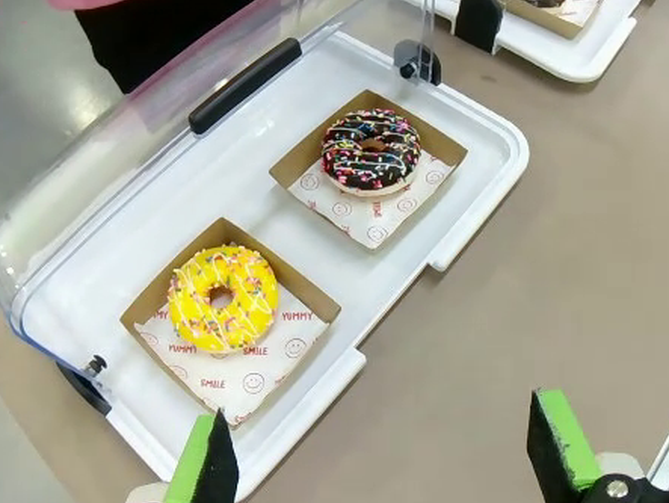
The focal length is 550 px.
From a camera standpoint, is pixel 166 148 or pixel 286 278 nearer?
pixel 166 148

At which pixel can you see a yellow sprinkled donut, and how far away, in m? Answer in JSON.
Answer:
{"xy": [225, 301], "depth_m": 0.447}

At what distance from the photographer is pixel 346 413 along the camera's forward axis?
0.428 metres

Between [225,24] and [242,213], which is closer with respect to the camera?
[225,24]

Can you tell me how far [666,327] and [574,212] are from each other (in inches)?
5.73

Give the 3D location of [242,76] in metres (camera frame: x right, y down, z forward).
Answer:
(-0.059, -0.111, 0.332)

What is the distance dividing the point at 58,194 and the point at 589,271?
0.447 metres

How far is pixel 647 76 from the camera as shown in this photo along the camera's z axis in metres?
0.589

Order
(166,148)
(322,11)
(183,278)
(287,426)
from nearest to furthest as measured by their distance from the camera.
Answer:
(166,148)
(322,11)
(287,426)
(183,278)

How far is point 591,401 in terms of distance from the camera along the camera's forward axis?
0.418 meters

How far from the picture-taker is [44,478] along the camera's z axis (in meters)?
1.175

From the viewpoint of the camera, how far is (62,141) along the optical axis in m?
1.786

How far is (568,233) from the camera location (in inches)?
19.36

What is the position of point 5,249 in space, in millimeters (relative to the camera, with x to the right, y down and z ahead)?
(-214, -1, 311)

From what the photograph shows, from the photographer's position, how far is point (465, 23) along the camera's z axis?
1.975ft

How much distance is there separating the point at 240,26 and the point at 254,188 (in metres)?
0.186

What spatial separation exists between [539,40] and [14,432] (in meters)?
1.458

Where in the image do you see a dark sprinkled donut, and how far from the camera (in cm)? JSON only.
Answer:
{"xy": [369, 151], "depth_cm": 49.5}

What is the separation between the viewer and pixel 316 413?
0.406m
